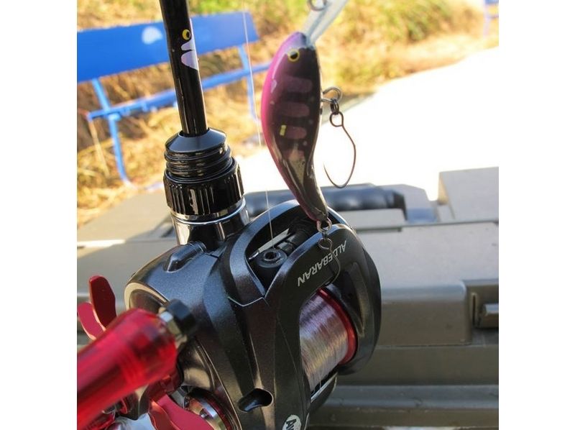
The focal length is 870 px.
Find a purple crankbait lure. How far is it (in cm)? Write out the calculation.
Location: (295, 120)
Endpoints: (289, 37), (309, 216)
Size in pixels = sqrt((309 - 289)**2 + (216 - 37)**2) = 180 px
Real size ~ 3.7 cm
Depth = focal length * real size / size in pixels = 870 * 3.7 / 180 = 17.9 cm
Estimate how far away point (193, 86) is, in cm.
20.2
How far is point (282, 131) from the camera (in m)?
0.179
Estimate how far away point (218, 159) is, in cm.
20.7
